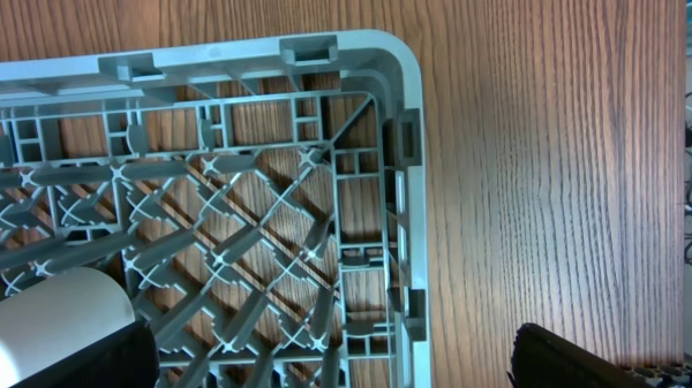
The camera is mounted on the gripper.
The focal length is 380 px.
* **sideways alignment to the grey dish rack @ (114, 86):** 135mm left
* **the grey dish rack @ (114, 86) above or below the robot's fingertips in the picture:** Above
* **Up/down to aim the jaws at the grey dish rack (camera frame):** Up
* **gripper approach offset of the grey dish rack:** 164mm
